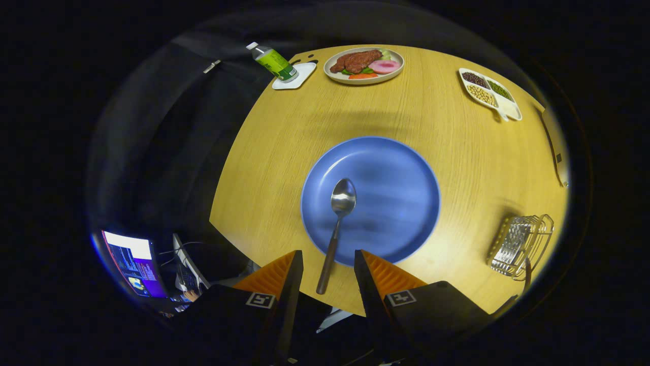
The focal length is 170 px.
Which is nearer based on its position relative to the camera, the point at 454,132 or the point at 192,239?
the point at 454,132

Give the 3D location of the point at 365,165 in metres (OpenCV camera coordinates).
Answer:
(0.057, -0.042, 0.252)

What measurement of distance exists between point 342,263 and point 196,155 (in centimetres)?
84.7

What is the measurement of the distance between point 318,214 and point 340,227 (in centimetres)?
4.4

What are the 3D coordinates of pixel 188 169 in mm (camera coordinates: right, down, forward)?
(-679, -115, 584)

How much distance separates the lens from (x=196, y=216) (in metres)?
0.623

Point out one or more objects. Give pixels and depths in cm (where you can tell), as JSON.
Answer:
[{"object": "lit monitor", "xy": [134, 262]}, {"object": "green bottle", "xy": [274, 62]}, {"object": "blue plate", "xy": [401, 203], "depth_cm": 22.1}, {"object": "wire cutlery holder", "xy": [520, 244]}, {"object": "metal spoon", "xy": [339, 213], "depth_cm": 25.2}]

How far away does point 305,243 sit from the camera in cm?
27.9

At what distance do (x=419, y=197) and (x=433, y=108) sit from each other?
19.6cm

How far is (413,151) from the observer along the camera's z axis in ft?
0.676

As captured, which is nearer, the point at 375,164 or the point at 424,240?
the point at 424,240

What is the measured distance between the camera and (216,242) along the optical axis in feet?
2.394

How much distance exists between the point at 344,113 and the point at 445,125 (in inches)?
7.72

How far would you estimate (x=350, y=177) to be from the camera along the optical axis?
0.260 metres

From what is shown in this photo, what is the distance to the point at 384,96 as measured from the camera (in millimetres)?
273

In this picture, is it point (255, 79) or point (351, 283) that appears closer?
point (351, 283)

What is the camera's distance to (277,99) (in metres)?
0.404

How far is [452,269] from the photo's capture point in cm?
16.6
